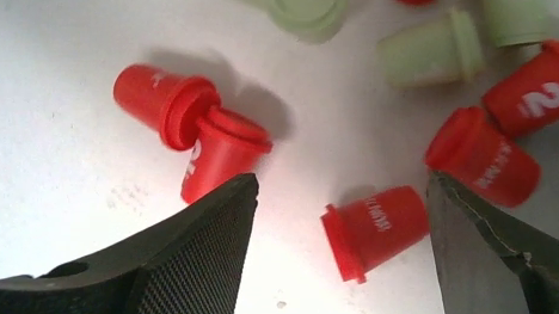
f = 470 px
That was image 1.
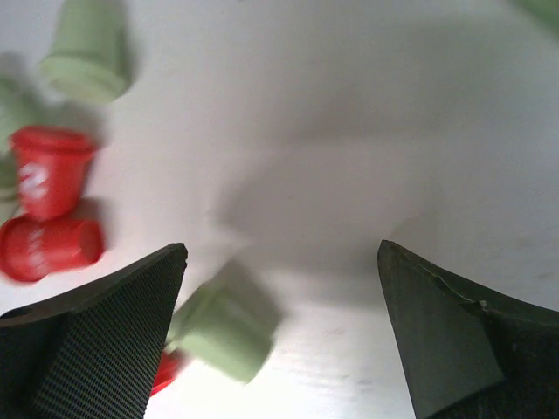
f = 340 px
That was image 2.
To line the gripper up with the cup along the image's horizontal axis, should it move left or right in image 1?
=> right
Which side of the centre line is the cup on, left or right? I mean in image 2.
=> left
